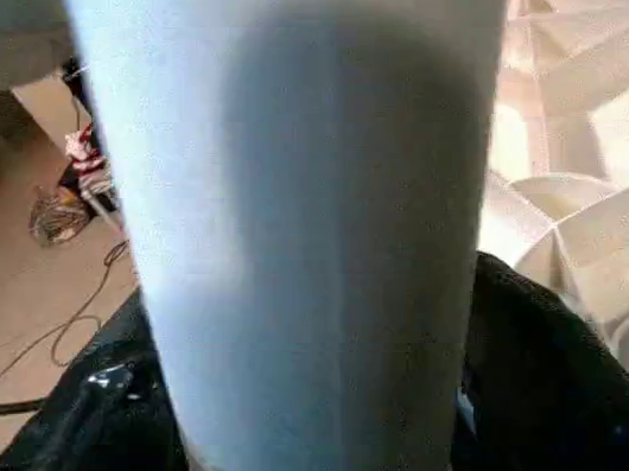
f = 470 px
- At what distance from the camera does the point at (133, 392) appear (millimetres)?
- 63 mm
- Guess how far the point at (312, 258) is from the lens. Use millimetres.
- 49 mm
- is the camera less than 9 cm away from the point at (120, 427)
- yes
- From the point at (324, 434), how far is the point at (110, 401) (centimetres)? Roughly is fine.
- 3 cm
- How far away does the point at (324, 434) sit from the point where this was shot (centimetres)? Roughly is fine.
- 6 cm
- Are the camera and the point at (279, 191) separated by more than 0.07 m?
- no
